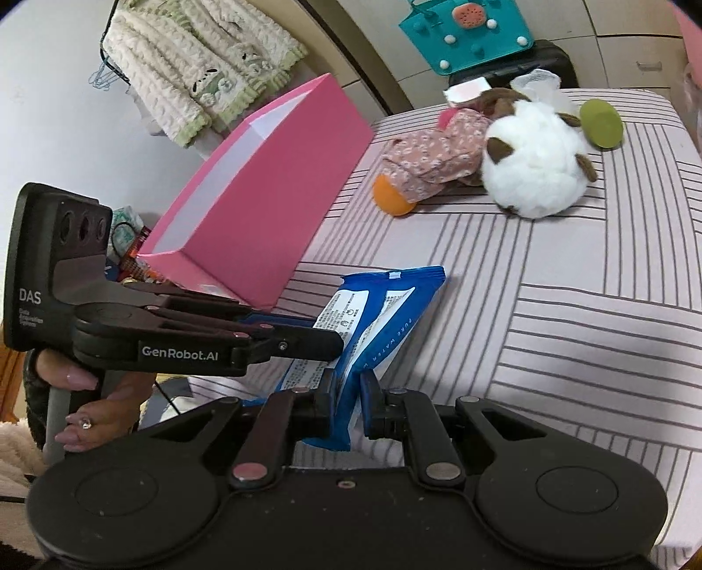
Input: Find out if pixel (x=565, y=248) is farther than 9 centimetres from the camera
Output: Yes
Input: Length of the straight line joining pixel (x=490, y=167) and pixel (x=417, y=560)? Report lengths in centimetres.
Output: 20.9 centimetres
Input: How far is pixel (x=553, y=304) from pixel (x=273, y=333)? Report lengths in centimetres.
Output: 15.6 centimetres
Input: I want to know how far pixel (x=417, y=560) is from the camera. Report lengths in centimetres.
Output: 3.5 centimetres
Input: Depth order question: does pixel (x=152, y=179) come after pixel (x=273, y=333) going away from the camera?
Output: Yes
Input: Estimate the camera's range to pixel (x=490, y=167). Report lengths in centimetres.
Output: 18.2 centimetres
Input: What's nearer the camera in this picture, pixel (x=553, y=304) or pixel (x=459, y=187)?
Output: Pixel (x=553, y=304)
